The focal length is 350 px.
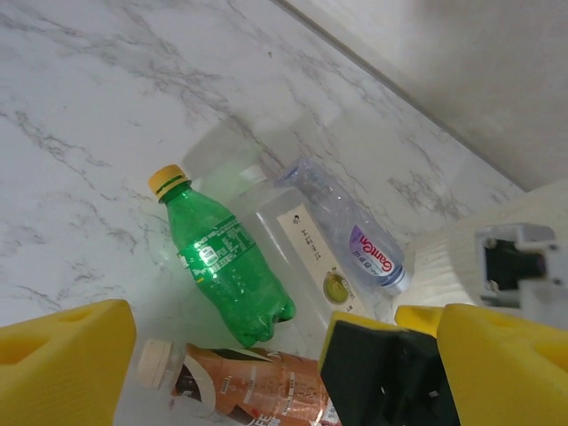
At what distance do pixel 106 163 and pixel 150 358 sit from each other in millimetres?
168

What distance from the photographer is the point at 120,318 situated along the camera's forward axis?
89mm

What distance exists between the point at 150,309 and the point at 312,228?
0.506 ft

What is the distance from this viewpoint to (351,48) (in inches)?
21.26

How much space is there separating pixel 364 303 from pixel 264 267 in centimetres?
10.9

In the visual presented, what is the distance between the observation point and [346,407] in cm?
18.2

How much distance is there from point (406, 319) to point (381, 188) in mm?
237

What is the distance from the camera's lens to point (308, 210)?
32.4 centimetres

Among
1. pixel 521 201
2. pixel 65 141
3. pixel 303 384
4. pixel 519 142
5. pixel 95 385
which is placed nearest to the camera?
pixel 95 385

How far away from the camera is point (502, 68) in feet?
1.690

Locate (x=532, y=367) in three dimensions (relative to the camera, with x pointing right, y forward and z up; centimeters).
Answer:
(4.4, 6.1, -2.8)

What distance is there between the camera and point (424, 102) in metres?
0.597

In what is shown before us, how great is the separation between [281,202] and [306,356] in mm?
153

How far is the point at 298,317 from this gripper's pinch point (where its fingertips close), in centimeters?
26.6

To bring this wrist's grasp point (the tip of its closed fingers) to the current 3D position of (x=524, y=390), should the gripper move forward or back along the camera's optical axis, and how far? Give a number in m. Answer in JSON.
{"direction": "back", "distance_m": 0.033}

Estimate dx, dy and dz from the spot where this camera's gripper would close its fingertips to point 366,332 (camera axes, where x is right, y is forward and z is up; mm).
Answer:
(41, 81, -32)

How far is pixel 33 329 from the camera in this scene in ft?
0.244

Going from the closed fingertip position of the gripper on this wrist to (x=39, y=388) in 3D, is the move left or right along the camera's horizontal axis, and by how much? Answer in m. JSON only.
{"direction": "left", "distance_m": 0.045}

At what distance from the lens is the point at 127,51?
1.132ft

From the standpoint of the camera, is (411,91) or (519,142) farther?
(519,142)

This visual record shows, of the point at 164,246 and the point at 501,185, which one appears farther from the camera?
the point at 501,185

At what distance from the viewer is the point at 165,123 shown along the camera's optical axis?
34.1 centimetres

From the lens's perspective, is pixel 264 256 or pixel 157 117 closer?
pixel 264 256

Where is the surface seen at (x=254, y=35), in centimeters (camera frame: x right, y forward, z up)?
(-3.6, 44.1, 22.4)

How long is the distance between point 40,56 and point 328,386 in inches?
13.85

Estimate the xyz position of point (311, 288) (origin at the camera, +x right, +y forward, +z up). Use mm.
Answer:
(25, 305, -68)

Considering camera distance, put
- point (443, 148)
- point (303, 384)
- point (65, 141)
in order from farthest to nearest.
point (443, 148), point (65, 141), point (303, 384)
